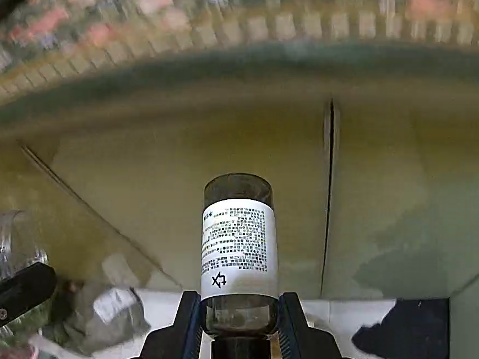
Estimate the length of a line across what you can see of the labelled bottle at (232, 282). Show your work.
Physical size ≈ 2.7 cm
Edges: (201, 282), (277, 282)
Size in pixels = 277 - 201 = 76 px
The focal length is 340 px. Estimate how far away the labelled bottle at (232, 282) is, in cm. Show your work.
Depth = focal length × physical size / size in pixels = 340 × 2.7 / 76 = 12.1 cm
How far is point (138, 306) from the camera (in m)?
0.94
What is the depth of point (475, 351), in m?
0.55
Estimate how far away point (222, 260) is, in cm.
11.7
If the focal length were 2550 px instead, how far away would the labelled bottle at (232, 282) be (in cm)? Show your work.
Depth = focal length × physical size / size in pixels = 2550 × 2.7 / 76 = 90.6 cm
